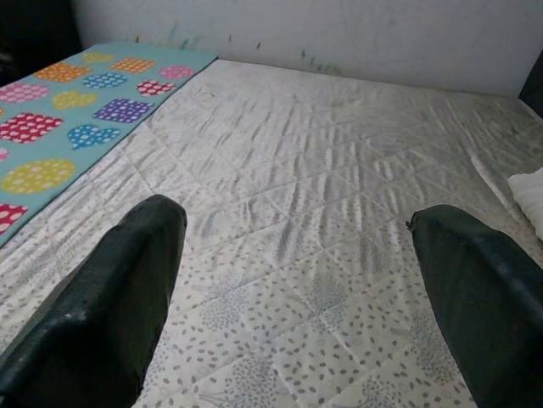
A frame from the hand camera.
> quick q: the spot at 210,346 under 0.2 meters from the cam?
no
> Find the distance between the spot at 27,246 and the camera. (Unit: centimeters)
about 57.4 centimeters
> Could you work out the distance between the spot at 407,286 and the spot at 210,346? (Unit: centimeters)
about 32.5 centimeters
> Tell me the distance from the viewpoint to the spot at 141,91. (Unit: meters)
about 1.091 meters
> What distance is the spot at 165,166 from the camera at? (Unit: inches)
about 30.8 inches
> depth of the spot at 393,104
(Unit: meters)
about 1.185 meters
